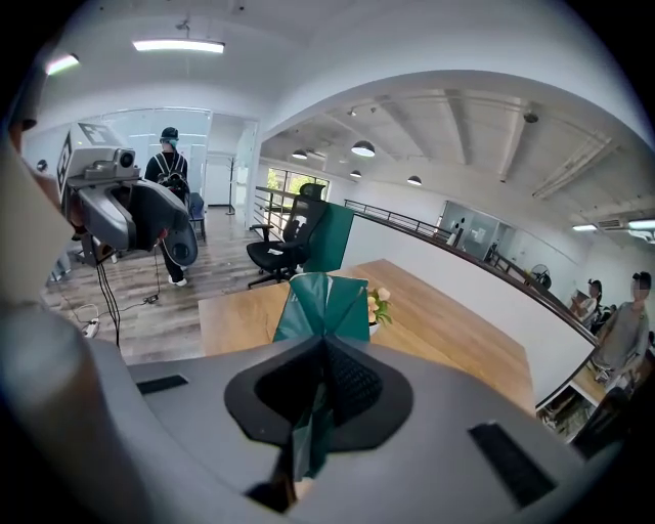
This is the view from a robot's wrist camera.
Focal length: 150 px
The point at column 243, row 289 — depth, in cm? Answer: 155.4 cm
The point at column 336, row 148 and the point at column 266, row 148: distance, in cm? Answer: 257.3 cm
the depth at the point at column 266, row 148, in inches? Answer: 166.5 in
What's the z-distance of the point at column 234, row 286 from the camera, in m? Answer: 1.568 m
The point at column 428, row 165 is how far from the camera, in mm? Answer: 4469 mm
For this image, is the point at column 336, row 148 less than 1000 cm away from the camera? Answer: yes
